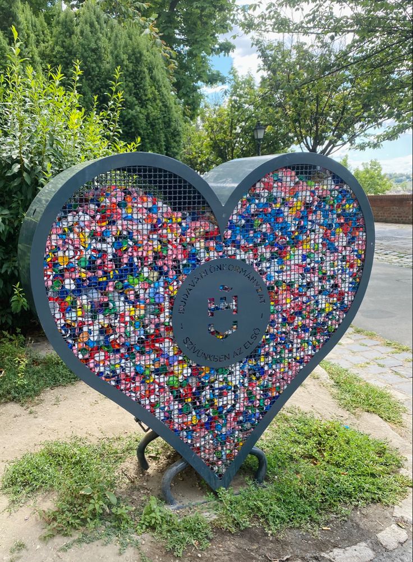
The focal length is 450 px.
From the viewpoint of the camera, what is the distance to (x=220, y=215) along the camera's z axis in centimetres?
243

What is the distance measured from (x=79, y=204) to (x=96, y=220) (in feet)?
0.36

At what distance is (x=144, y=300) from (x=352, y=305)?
1408 millimetres

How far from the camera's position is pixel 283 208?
8.56ft

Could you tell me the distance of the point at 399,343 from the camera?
19.3ft

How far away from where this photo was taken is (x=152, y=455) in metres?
3.11

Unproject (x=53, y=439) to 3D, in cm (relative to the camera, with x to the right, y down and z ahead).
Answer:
(-112, 117, 328)

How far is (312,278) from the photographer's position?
278 cm

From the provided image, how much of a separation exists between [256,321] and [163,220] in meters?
0.82

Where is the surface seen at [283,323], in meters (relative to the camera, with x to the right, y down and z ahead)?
(0.47, 0.26, 2.76)

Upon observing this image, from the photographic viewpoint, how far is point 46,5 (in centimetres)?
844

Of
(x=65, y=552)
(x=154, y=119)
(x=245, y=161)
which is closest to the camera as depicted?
(x=65, y=552)

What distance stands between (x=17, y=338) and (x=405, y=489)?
390 cm

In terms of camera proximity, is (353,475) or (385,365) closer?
(353,475)

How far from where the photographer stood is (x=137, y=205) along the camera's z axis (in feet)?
7.42

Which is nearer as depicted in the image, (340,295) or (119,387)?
(119,387)

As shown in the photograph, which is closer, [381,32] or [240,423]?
[240,423]

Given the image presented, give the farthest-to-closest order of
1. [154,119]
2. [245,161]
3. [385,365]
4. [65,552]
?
[154,119] → [385,365] → [245,161] → [65,552]

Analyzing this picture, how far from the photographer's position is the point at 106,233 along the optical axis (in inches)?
87.1

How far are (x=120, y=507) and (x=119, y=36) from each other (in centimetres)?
711

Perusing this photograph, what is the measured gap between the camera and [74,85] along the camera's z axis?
4.65 metres

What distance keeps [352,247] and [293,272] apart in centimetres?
45

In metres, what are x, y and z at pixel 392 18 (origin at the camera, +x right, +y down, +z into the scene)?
(3.01, -4.24, 7.21)
